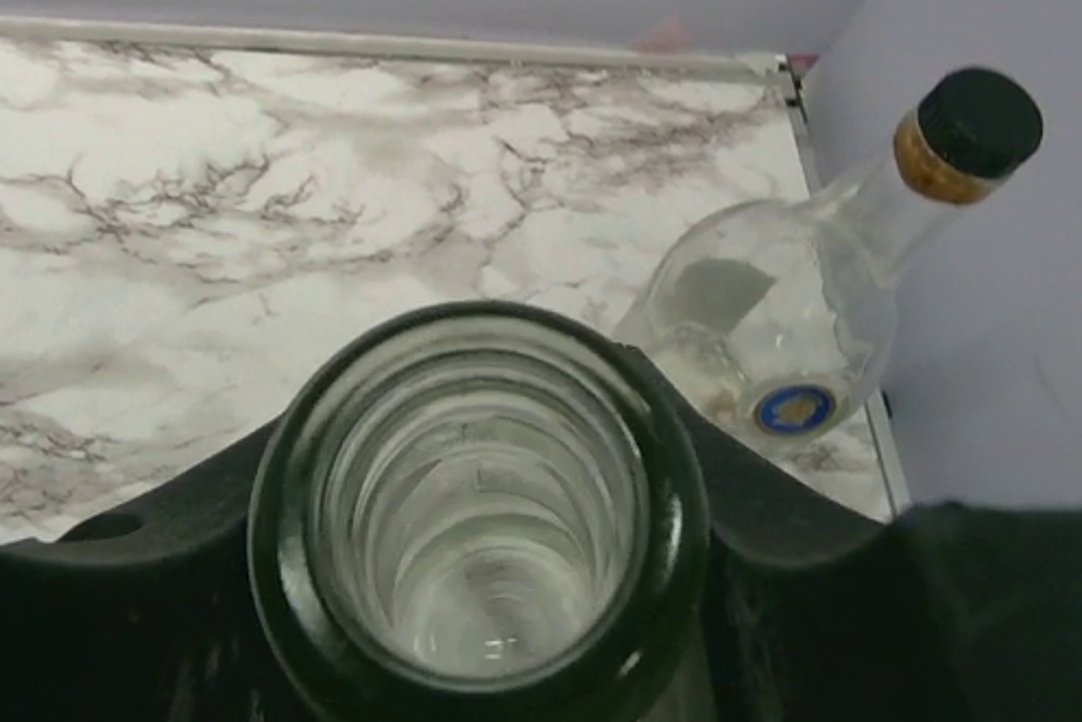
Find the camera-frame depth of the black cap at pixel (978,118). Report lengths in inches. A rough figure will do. Somewhere near 8 in.
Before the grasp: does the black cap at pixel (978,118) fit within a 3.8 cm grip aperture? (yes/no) yes
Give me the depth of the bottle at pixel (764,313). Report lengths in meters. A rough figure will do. It's roughly 0.27 m from the lens.
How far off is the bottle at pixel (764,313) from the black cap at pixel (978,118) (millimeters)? Looks like 92 mm.
